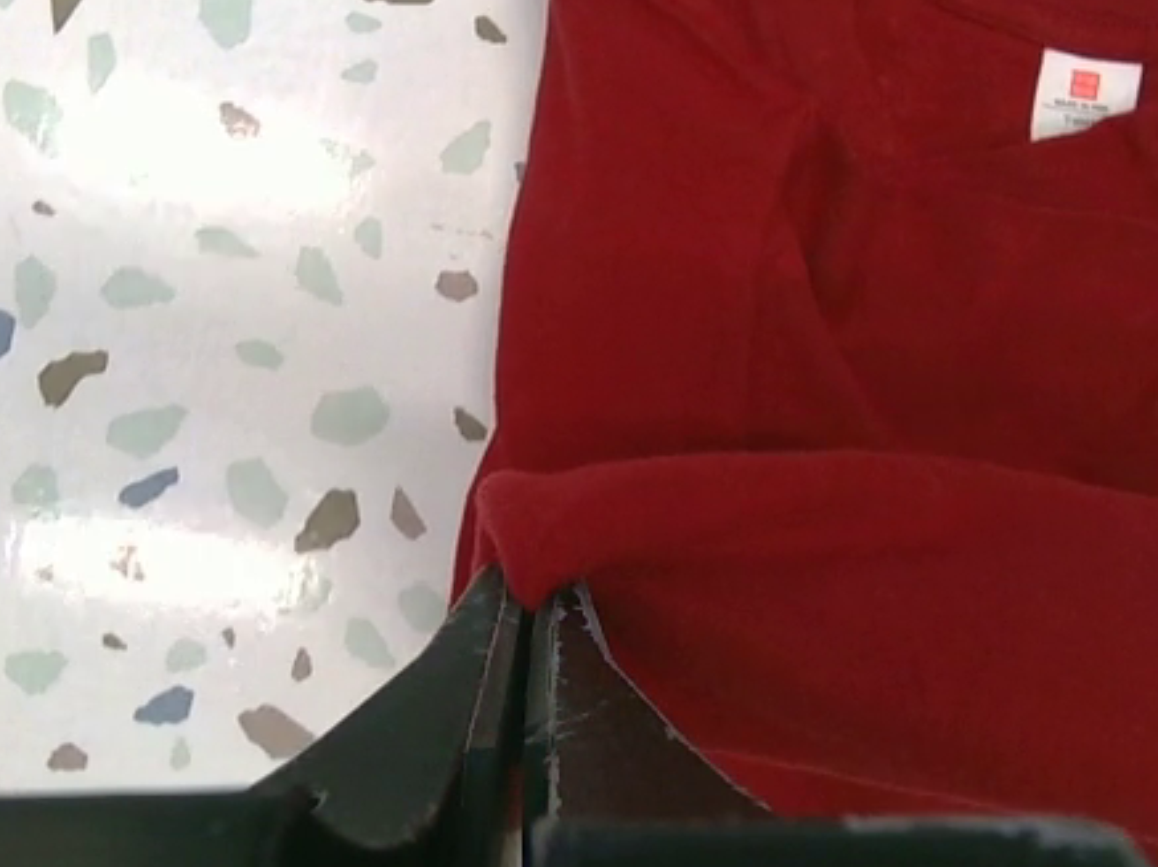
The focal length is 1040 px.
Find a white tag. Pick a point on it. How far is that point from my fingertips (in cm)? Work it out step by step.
Where the fingertips would meet: at (532, 593), depth ≈ 14.8 cm
White tag: at (1082, 88), depth ≈ 25.8 cm
Ahead = object depth - fingertip depth = 25.8 - 14.8 = 11.0 cm
Right of the fingertips ≈ 13.2 cm
Down from the fingertips ≈ -10.8 cm
Distance = √(ahead² + right² + down²) = √(11.0² + 13.2² + (-10.8)²) = 20.3 cm
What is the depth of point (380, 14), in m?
0.25
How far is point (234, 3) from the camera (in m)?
0.25
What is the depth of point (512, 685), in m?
0.10
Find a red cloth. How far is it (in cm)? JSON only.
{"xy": [1106, 414], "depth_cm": 25.7}
